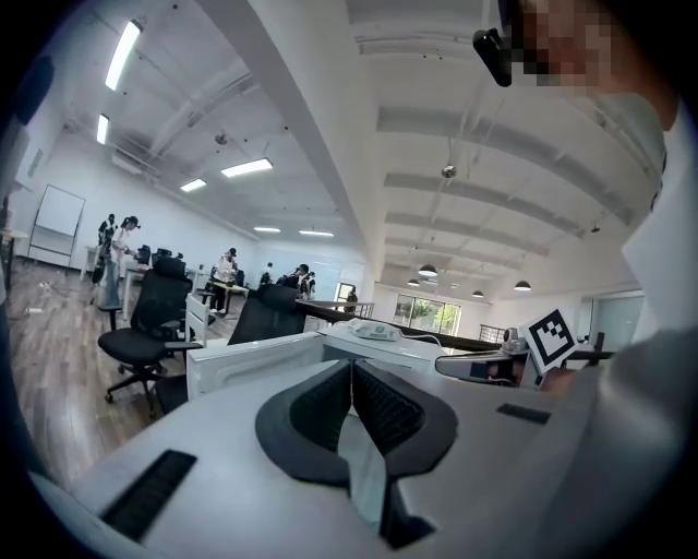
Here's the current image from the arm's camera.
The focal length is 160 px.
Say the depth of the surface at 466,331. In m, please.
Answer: about 5.32 m
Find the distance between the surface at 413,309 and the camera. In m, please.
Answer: about 5.63 m
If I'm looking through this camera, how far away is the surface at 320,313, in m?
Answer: about 1.09 m
